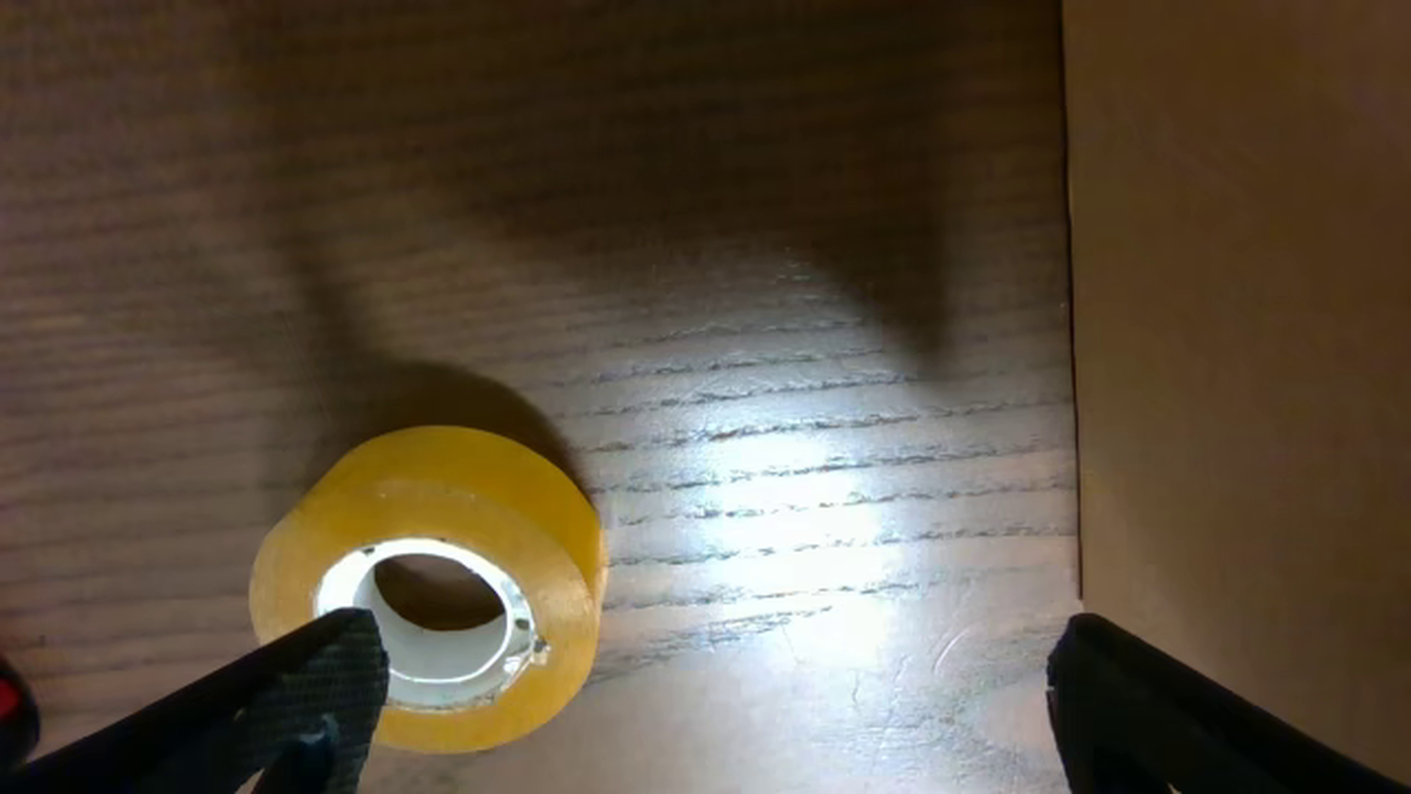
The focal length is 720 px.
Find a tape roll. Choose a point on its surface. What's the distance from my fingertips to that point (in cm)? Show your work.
Where the fingertips would meet: pixel (704, 651), depth: about 9.5 cm
Tape roll: pixel (444, 492), depth: about 10.3 cm
Forward = object depth - fingertip depth = 10.3 - 9.5 = 0.8 cm
Right of the fingertips: about -3.8 cm
Down from the fingertips: about -2.0 cm
Total distance = sqrt(forward^2 + right^2 + down^2) = sqrt(0.8^2 + (-3.8)^2 + (-2.0)^2) = 4.4 cm
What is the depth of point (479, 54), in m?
0.098
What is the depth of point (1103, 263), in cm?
10.7
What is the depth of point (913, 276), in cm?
11.3
